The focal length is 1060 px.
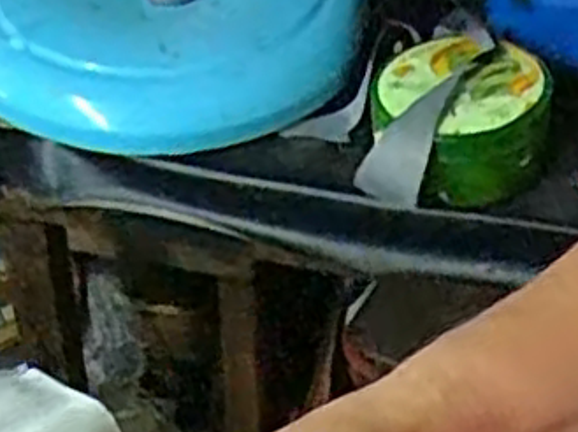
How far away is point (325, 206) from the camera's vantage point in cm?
66.8

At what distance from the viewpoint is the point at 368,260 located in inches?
26.33

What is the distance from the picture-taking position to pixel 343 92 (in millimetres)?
723

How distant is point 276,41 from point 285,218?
12.4cm

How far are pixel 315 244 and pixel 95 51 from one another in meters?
0.192

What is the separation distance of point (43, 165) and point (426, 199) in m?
0.261

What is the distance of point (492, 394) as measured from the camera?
310 mm

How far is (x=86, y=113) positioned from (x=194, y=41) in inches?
3.31

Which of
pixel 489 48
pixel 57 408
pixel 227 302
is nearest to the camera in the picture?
pixel 57 408

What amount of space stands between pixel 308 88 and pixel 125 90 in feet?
0.397

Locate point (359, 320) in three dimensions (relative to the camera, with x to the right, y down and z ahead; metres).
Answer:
(0.065, 0.097, 0.988)

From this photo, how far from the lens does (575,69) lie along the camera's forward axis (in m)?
0.694

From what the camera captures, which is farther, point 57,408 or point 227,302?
point 227,302

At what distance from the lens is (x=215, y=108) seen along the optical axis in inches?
26.82

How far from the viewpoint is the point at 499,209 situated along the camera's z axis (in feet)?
2.123

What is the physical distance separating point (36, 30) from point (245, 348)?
1.421 ft

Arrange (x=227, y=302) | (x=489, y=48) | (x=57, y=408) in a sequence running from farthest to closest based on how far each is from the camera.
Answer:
(x=227, y=302) > (x=489, y=48) > (x=57, y=408)

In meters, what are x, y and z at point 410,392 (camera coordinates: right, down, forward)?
(0.034, 0.050, 0.301)

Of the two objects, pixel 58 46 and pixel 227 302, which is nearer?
pixel 58 46

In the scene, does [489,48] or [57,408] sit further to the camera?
[489,48]

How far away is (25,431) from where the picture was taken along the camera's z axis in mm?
395

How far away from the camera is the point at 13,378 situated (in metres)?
0.421

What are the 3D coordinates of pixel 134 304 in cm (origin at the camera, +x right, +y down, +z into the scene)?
(-16.3, 9.3, 110.8)
